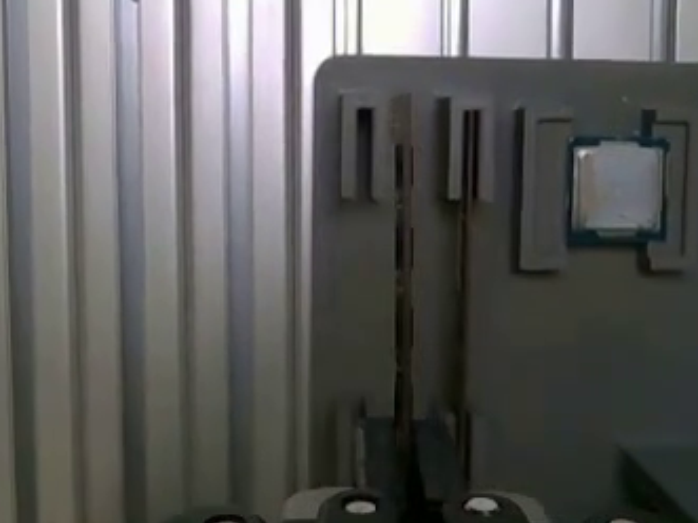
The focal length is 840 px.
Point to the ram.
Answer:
[401,285]

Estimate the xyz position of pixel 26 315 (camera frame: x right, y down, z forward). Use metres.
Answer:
(-0.117, 0.019, 0.304)

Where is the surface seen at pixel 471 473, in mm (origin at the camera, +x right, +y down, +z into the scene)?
(43, 74, 301)

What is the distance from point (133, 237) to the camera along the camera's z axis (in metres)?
0.302

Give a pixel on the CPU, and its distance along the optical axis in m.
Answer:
(618, 190), 0.289 m

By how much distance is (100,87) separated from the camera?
29.3 centimetres

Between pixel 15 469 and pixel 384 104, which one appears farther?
pixel 15 469

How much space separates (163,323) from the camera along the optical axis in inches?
12.10

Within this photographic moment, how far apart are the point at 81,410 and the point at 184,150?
0.103 metres

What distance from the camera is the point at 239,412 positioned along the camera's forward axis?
1.030ft

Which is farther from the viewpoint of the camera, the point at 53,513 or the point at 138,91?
the point at 53,513

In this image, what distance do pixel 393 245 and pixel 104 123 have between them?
4.43 inches

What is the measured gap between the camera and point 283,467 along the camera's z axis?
317 mm

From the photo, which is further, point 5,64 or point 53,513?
point 53,513

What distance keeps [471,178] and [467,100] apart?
0.026m

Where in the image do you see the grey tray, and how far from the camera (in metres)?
(555, 365), 0.309 metres

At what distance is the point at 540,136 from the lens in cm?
28.8

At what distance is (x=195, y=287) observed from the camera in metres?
0.306

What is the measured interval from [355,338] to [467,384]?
0.044m

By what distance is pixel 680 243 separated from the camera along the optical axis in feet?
0.974
